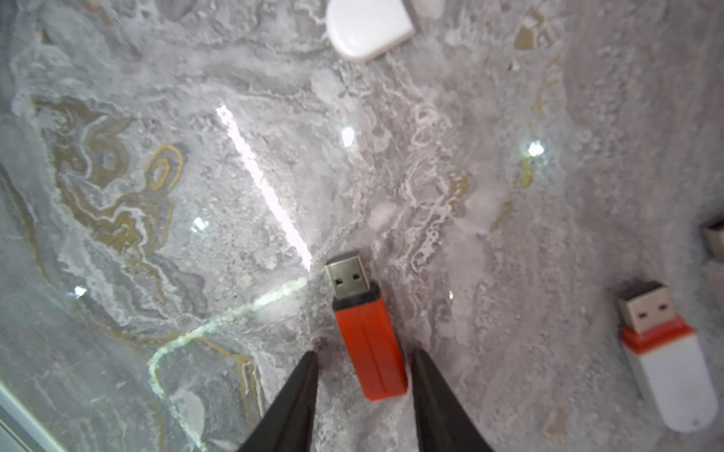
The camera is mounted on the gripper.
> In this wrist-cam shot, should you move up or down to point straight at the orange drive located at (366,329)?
up
